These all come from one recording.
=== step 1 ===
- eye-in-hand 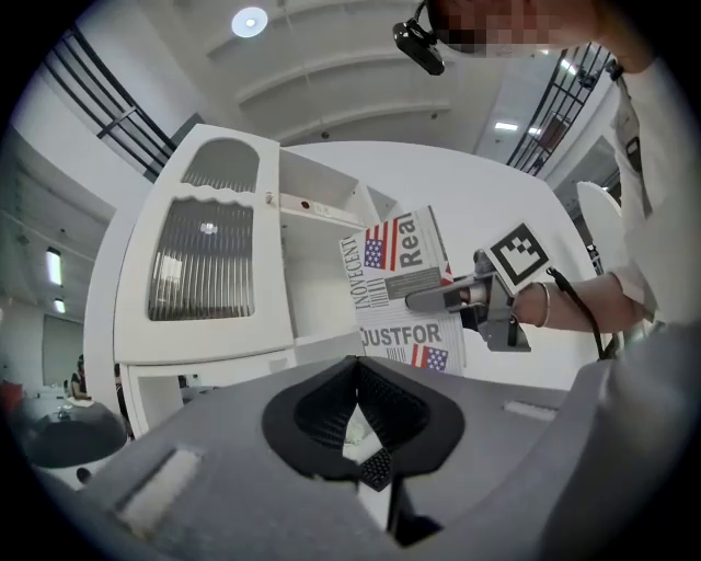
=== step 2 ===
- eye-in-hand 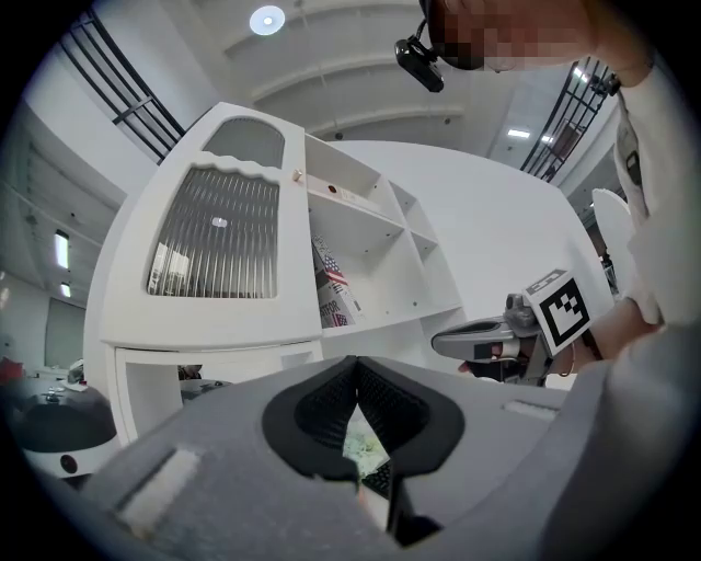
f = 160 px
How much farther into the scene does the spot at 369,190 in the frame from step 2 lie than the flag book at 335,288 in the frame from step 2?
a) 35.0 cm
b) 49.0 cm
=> a) 35.0 cm
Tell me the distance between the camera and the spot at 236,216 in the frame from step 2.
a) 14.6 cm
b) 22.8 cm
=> b) 22.8 cm
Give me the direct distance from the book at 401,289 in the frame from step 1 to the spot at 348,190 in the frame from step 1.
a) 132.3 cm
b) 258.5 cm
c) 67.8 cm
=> c) 67.8 cm
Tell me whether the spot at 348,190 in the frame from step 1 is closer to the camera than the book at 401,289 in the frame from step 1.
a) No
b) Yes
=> a) No
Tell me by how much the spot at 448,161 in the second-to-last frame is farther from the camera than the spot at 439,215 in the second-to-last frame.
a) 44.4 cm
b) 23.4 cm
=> b) 23.4 cm
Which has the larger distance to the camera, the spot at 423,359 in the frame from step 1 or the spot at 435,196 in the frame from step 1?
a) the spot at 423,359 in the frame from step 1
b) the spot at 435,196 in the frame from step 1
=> b) the spot at 435,196 in the frame from step 1
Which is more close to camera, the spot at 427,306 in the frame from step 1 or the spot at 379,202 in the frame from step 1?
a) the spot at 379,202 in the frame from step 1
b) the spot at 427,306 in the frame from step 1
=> b) the spot at 427,306 in the frame from step 1
